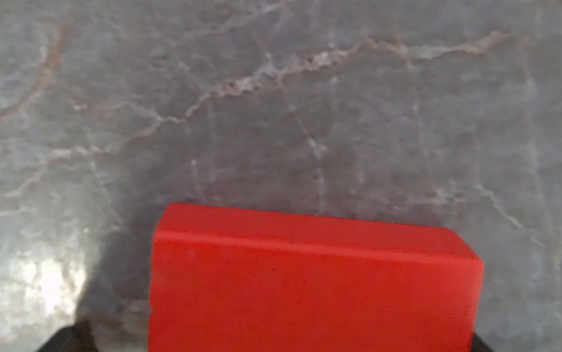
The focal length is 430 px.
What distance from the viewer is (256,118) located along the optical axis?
3.42 inches

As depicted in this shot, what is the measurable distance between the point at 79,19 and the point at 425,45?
0.223 ft

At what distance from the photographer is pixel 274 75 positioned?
85mm

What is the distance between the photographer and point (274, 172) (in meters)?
0.090

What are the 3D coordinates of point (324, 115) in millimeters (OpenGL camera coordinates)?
(9, 12, -88)

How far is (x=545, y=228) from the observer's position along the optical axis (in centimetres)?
9.8

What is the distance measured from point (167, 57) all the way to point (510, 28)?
2.67 inches

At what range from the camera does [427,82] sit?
3.44 inches

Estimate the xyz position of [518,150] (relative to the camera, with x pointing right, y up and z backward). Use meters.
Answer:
(0.049, 0.006, -0.093)

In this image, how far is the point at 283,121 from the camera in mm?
88

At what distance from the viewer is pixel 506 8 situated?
8.4 cm

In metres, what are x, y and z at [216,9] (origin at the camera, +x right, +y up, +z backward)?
(-0.013, 0.030, -0.080)

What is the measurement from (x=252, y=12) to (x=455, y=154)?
49mm

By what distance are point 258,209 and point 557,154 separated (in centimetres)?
6.3

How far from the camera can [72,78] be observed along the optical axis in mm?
83

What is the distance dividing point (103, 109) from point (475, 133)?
7.6 centimetres

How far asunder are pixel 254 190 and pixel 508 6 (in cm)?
6.0

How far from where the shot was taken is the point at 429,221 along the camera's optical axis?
0.096 metres
